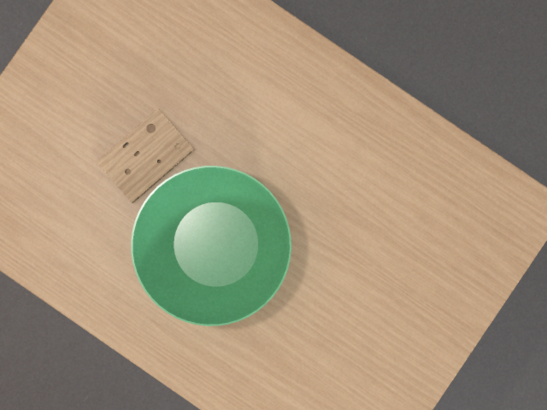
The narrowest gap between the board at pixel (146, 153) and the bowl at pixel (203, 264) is 4.4 cm.
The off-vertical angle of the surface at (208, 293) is 42 degrees.
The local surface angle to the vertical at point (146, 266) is 24 degrees.
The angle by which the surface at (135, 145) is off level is 0 degrees.
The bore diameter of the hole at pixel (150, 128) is 1.4 cm.
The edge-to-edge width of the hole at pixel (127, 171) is 0.9 cm.
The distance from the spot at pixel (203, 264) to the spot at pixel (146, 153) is 18.4 cm.
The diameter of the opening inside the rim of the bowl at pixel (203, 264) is 21.3 cm.
